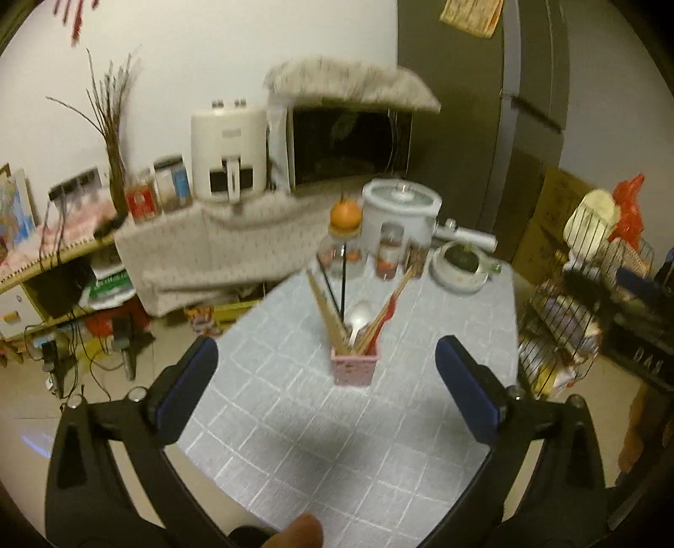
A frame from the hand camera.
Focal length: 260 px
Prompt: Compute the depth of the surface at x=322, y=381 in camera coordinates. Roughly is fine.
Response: 44 centimetres.

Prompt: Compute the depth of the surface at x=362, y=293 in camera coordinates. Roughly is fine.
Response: 64 centimetres.

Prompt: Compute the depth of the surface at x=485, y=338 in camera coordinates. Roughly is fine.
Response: 51 centimetres.

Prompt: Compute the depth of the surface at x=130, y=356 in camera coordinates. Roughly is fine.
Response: 65 centimetres.

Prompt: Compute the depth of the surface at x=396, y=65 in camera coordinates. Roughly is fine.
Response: 92 centimetres.

